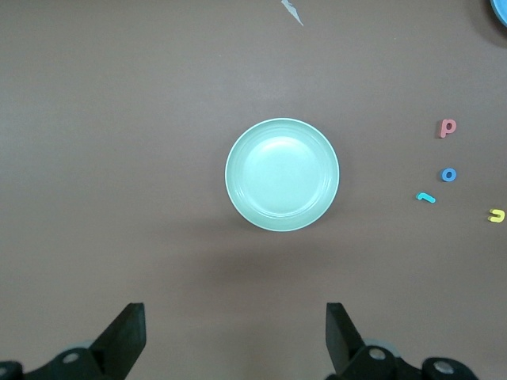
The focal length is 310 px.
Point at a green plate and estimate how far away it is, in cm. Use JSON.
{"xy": [282, 169], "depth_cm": 55.0}
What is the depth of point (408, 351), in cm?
60.5
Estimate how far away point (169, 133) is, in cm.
54.7
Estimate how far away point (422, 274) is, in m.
0.582
